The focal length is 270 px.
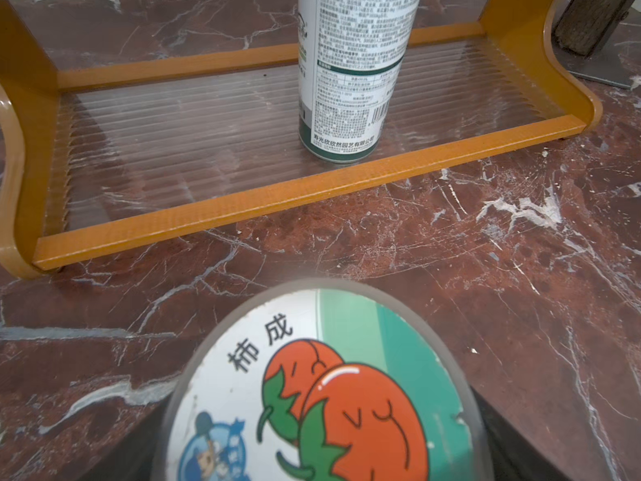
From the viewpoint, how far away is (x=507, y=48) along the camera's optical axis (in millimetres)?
327

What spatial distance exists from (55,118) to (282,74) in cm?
21.1

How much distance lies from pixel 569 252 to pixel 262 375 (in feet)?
0.903

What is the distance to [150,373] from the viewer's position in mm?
168

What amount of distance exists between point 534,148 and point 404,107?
0.463 ft

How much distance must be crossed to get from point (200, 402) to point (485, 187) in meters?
0.276

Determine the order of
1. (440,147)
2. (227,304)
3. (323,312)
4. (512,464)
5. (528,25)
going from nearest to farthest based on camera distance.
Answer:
(512,464)
(323,312)
(227,304)
(440,147)
(528,25)

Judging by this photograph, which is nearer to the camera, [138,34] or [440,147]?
[440,147]

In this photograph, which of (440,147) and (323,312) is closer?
(323,312)

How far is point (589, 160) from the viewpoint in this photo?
28.4cm

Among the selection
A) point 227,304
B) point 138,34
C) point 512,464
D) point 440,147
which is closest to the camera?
point 512,464

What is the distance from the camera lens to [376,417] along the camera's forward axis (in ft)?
0.230

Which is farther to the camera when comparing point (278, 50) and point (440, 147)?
point (278, 50)

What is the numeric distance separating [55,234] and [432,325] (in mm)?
258

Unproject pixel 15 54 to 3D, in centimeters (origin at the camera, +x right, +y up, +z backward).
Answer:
(-22.0, 12.6, -19.8)

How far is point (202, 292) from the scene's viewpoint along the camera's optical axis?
0.192 meters

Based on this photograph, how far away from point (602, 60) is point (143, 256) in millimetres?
598

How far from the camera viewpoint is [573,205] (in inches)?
10.01

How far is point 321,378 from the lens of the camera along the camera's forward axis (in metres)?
0.076

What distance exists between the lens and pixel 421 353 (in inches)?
3.14

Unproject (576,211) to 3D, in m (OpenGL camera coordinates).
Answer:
(0.237, 0.025, -0.252)

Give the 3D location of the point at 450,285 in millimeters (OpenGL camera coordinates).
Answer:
(99, -32, -209)

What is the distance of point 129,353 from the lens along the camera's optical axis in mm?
172
